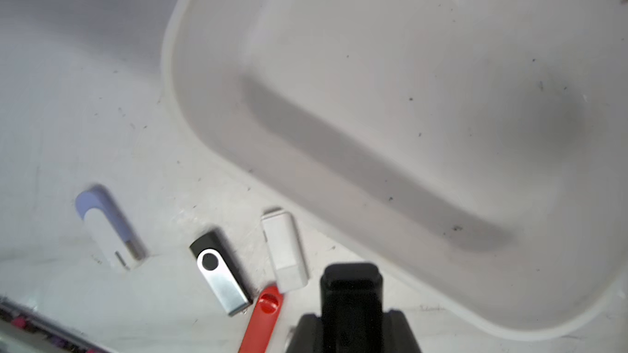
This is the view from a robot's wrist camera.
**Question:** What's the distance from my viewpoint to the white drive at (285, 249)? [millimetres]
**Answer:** 209 mm from the camera.

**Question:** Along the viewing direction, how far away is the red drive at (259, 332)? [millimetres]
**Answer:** It's about 214 mm away.

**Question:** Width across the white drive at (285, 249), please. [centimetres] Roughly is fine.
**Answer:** It's about 2 cm across.

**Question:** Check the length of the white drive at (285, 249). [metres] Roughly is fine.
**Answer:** My estimate is 0.05 m.

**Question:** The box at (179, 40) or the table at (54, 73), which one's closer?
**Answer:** The nearer one is the box.

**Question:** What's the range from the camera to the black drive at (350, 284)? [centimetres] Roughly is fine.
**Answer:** Looks like 8 cm.

